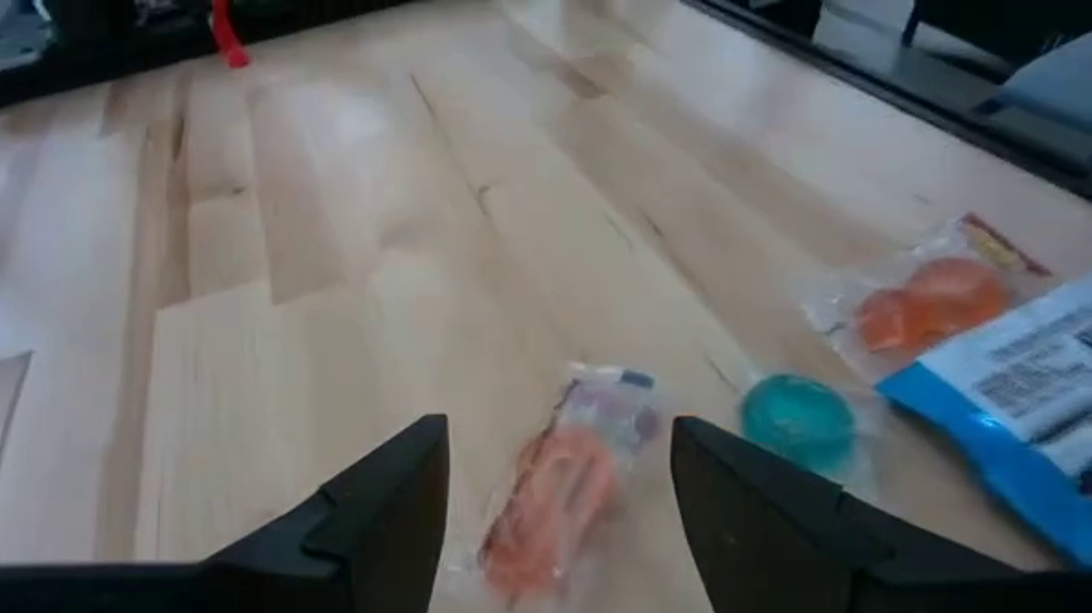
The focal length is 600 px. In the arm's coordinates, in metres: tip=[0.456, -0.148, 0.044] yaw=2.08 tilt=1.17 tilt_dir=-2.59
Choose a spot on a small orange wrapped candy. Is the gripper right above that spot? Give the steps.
Small orange wrapped candy: pixel (547, 501)
Spot straight below the gripper: (573, 555)
Gap right in the picture ≈ -0.005 m
Gap up in the picture ≈ 0.014 m
Picture right, in the arm's axes = (cos(yaw), sin(yaw)) = (cos(2.08), sin(2.08)) = (-0.487, 0.873)
Picture up, in the arm's axes = (-sin(yaw), cos(yaw)) = (-0.873, -0.487)
Move = gap right × picture right + gap up × picture up = -0.005 × (-0.487, 0.873) + 0.014 × (-0.873, -0.487) = (-0.010, -0.011) m
New position = tip + move = (0.456, -0.148) + (-0.010, -0.011) = (0.446, -0.159) m
Distance to move = √((-0.010)² + (-0.011)²) = 0.015 m
Lined up (within 0.02 m)? 0.015 < 0.02, so yes
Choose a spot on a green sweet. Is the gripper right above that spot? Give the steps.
Green sweet: pixel (798, 415)
Spot straight below the gripper: (573, 555)
Gap right in the picture ≈ 0.059 m
Gap up in the picture ≈ 0.028 m
Picture right, in the arm's axes = (cos(yaw), sin(yaw)) = (cos(2.08), sin(2.08)) = (-0.487, 0.873)
Picture up, in the arm's axes = (-sin(yaw), cos(yaw)) = (-0.873, -0.487)
Move = gap right × picture right + gap up × picture up = 0.059 × (-0.487, 0.873) + 0.028 × (-0.873, -0.487) = (-0.053, 0.038) m
New position = tip + move = (0.456, -0.148) + (-0.053, 0.038) = (0.403, -0.110) m
Distance to move = √((-0.053)² + 0.038²) = 0.065 m
Lined up (within 0.02 m)? 0.065 ≥ 0.02, so no
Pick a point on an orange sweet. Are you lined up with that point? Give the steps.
Orange sweet: pixel (925, 306)
Spot straight below the gripper: (573, 555)
Gap right in the picture ≈ 0.108 m
Gap up in the picture ≈ 0.064 m
Picture right, in the arm's axes = (cos(yaw), sin(yaw)) = (cos(2.08), sin(2.08)) = (-0.487, 0.873)
Picture up, in the arm's axes = (-sin(yaw), cos(yaw)) = (-0.873, -0.487)
Move = gap right × picture right + gap up × picture up = 0.108 × (-0.487, 0.873) + 0.064 × (-0.873, -0.487) = (-0.108, 0.063) m
New position = tip + move = (0.456, -0.148) + (-0.108, 0.063) = (0.348, -0.085) m
Distance to move = √((-0.108)² + 0.063²) = 0.125 m
Lined up (within 0.02 m)? 0.125 ≥ 0.02, so no
